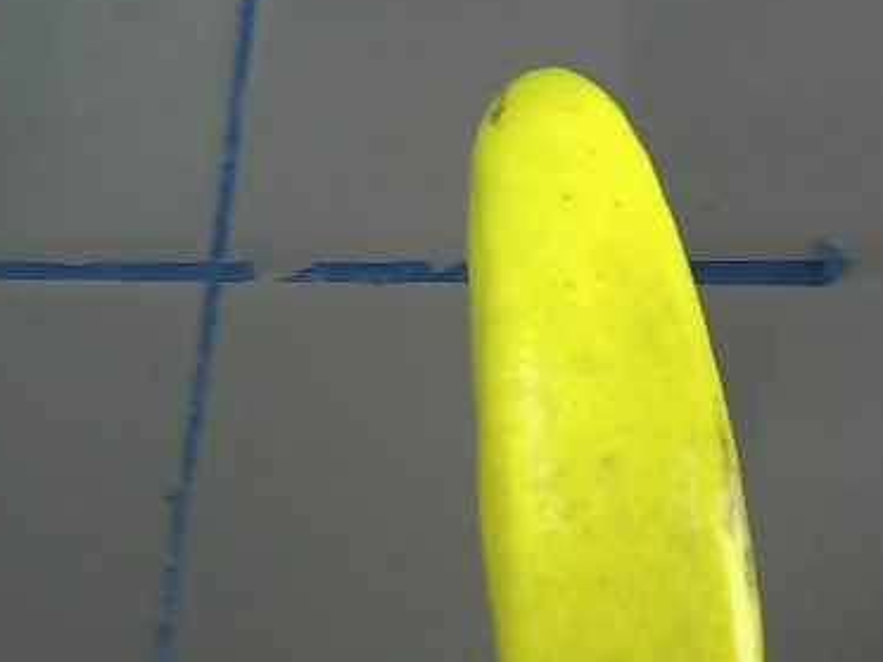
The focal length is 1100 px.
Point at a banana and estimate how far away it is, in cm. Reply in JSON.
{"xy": [615, 530], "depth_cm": 13.1}
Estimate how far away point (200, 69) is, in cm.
58.3
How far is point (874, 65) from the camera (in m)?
0.431
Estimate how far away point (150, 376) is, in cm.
55.7
